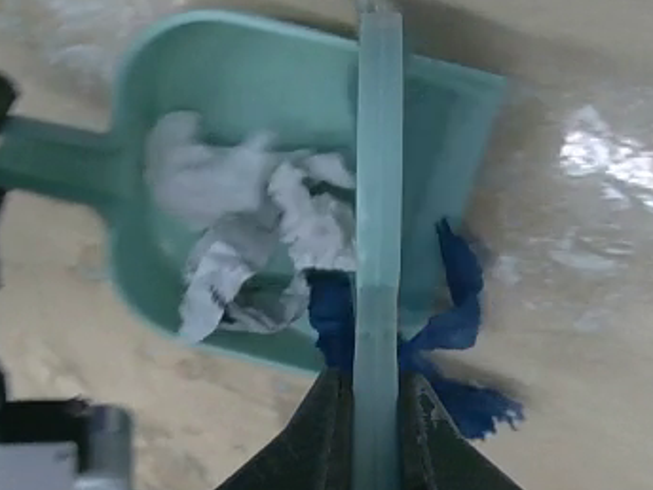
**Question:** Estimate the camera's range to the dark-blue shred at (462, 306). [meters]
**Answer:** Approx. 0.276 m

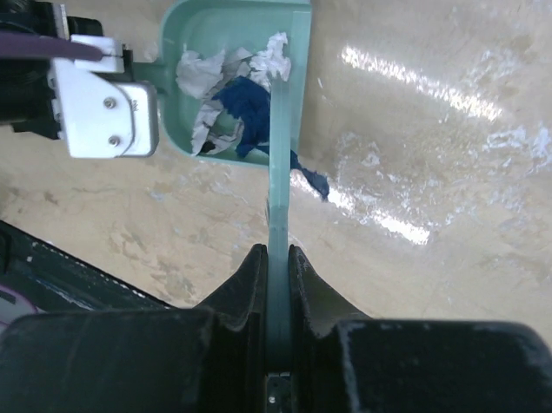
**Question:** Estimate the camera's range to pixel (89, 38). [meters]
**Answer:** Approx. 0.173 m

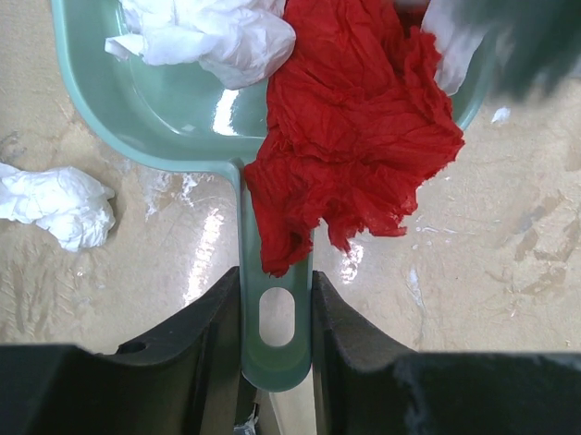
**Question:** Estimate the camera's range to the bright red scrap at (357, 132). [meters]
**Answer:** Approx. 0.099 m

